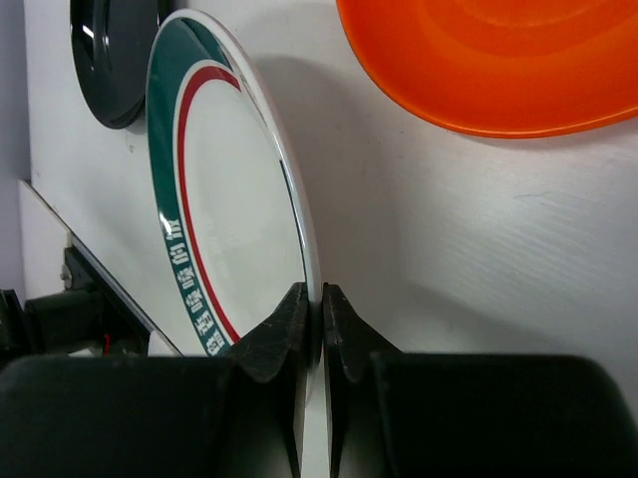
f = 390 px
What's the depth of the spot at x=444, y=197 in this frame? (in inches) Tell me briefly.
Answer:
That's 6.1 in.
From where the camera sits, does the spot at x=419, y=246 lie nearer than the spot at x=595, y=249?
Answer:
no
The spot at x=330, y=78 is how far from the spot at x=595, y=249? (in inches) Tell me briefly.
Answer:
Just about 5.0 in.
